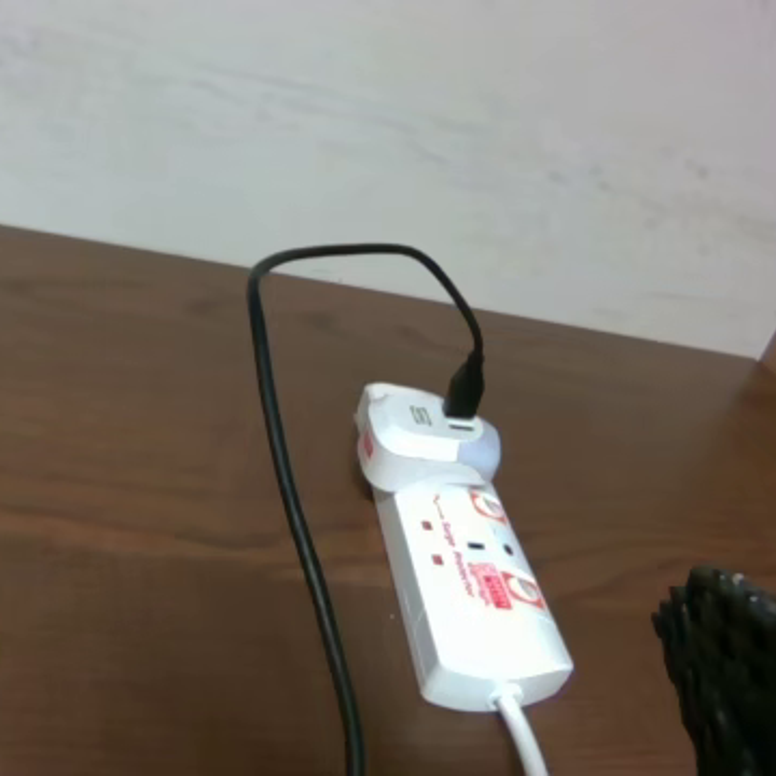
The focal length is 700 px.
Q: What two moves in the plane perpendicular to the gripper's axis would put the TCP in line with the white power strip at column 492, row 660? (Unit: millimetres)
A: You'd move 74 mm to the right and 147 mm down.
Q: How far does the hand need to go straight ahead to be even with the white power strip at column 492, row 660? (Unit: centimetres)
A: 13.9 cm or so.
